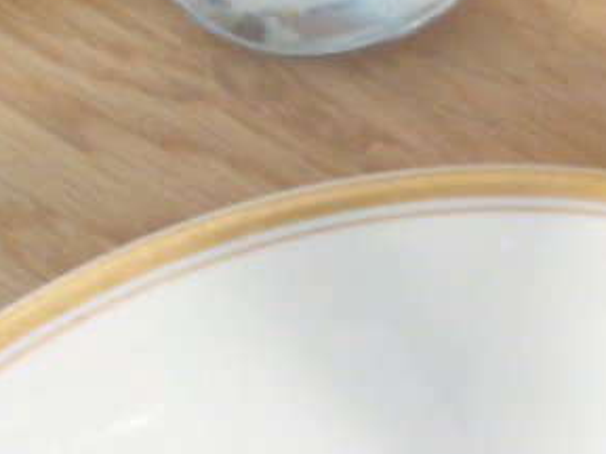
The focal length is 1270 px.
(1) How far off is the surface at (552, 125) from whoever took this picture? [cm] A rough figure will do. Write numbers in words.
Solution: Twenty centimetres
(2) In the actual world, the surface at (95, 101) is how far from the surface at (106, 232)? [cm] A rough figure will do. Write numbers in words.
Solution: Two centimetres
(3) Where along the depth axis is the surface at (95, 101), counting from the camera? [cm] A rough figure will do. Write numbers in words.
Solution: Twenty centimetres
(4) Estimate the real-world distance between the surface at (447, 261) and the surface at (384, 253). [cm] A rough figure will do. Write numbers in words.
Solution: One centimetre
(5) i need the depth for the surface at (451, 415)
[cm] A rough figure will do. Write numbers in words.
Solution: Eighteen centimetres
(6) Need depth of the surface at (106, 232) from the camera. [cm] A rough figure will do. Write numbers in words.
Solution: Twenty centimetres
